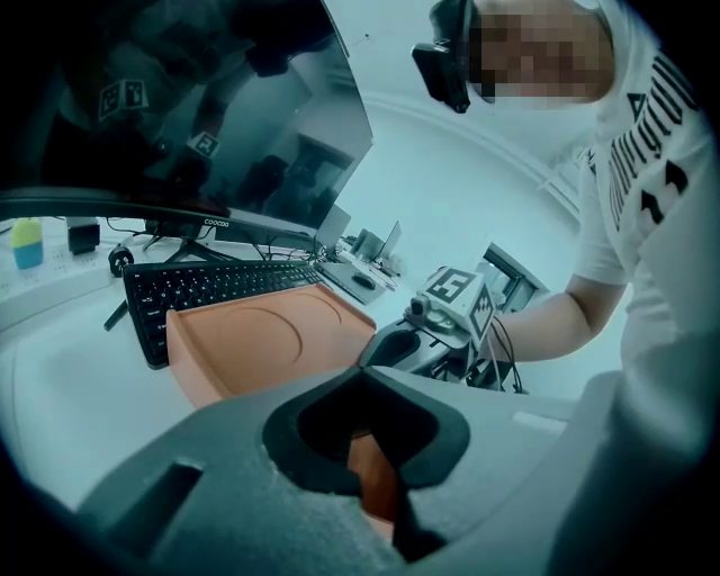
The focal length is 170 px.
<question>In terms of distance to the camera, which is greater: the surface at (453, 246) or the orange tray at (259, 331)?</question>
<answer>The surface at (453, 246).</answer>
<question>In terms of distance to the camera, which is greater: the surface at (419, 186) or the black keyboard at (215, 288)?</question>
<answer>The surface at (419, 186).</answer>
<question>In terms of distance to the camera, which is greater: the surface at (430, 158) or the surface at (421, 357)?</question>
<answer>The surface at (430, 158).</answer>
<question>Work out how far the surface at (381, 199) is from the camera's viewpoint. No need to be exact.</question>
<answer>2.2 metres.</answer>
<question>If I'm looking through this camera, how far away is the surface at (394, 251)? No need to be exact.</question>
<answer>2.3 metres.</answer>
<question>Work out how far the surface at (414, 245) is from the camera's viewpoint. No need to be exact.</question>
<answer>2.2 metres.</answer>
